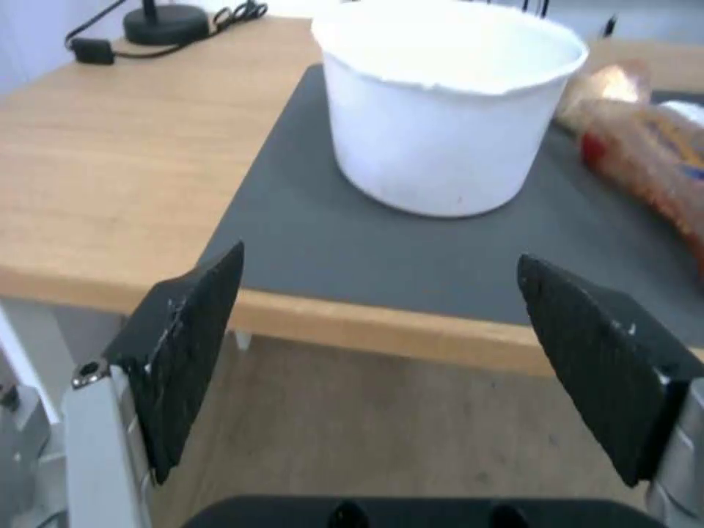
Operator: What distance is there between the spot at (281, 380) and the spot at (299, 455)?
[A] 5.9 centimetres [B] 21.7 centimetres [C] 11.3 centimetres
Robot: B
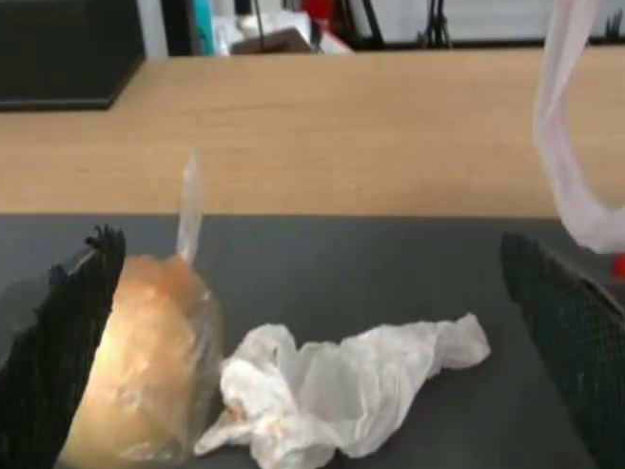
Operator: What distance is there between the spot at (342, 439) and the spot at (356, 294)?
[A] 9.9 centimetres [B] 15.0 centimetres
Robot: A
